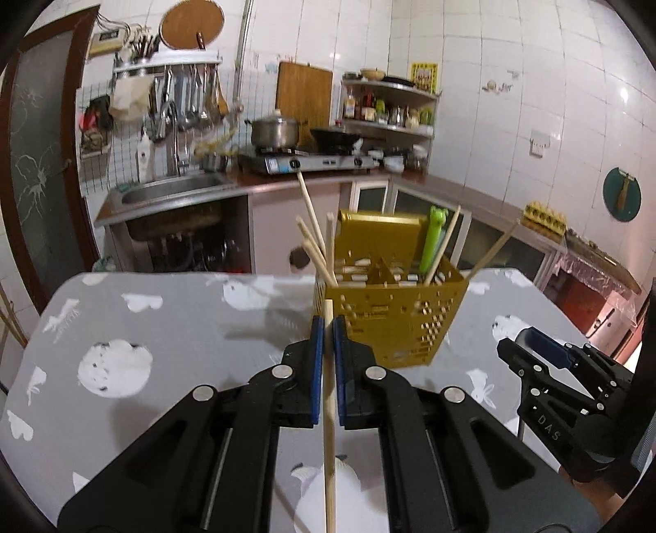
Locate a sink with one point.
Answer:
(172, 193)

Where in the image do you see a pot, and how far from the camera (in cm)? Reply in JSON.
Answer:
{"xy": [273, 131], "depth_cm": 108.1}

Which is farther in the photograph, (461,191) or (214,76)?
(461,191)

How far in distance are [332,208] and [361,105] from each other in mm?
952

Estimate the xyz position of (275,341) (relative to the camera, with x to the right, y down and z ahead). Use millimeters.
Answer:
(-66, 102, 306)

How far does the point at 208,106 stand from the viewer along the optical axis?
42.05 inches

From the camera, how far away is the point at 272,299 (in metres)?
0.371

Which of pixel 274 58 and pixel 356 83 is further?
pixel 356 83

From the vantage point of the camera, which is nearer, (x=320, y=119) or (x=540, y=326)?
(x=540, y=326)

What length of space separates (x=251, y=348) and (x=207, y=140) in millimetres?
1310

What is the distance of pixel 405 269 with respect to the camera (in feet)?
1.003

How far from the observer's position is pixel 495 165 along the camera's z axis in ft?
4.613

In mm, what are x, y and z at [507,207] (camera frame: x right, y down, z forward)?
(1136, -340, 1282)

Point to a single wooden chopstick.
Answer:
[329,431]

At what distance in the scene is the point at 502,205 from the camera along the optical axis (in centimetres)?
128.4

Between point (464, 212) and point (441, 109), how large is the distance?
1.008 meters

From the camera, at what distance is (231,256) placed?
1275 millimetres

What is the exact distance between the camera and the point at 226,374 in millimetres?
251

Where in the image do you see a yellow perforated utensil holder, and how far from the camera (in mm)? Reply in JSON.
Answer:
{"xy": [394, 324], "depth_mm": 245}

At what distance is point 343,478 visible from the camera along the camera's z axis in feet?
0.545

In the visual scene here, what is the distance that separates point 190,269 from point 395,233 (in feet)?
4.121

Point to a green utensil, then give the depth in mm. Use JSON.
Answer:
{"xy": [433, 240], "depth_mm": 278}
